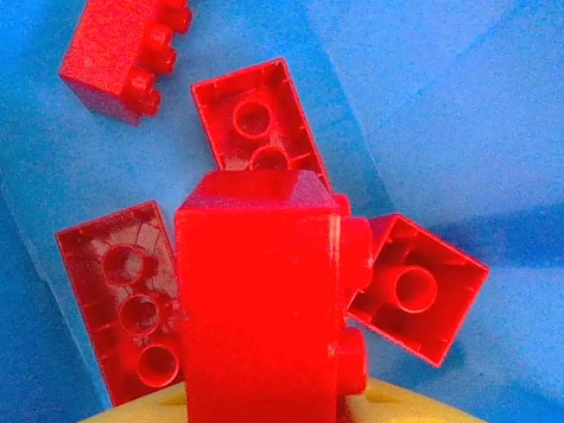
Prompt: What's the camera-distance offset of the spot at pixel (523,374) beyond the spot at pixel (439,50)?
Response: 0.9 inches.

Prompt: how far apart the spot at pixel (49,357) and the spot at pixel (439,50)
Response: 5.4 inches.

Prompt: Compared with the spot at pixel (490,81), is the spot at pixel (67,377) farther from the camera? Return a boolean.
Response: True

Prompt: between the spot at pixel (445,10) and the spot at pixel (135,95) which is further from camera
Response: The spot at pixel (135,95).

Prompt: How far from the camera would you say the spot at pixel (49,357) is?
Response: 5.3 inches.

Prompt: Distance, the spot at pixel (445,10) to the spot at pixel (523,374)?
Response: 4.2 inches.

